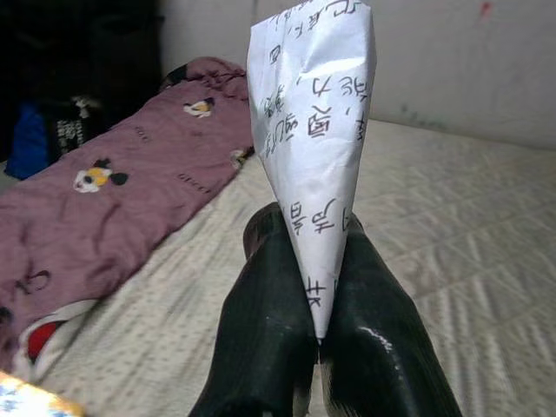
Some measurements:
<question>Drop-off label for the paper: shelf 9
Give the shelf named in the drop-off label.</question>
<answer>shelf 9</answer>
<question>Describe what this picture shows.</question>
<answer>A black gripper pinches a folded white paper with dark writing above a pale quilted surface, with a mauve cartoon-patterned cloth to the left and a plain wall behind.</answer>
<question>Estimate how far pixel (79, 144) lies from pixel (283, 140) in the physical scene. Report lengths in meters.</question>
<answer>About 1.426m.</answer>
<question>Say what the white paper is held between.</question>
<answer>two black gripper fingers</answer>
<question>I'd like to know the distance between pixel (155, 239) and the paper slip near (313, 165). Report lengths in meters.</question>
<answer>About 0.644m apart.</answer>
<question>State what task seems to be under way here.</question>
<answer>A gripper is holding up a piece of paper above a bed.</answer>
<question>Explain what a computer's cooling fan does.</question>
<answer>It moves air through the computer to carry heat away from its parts.</answer>
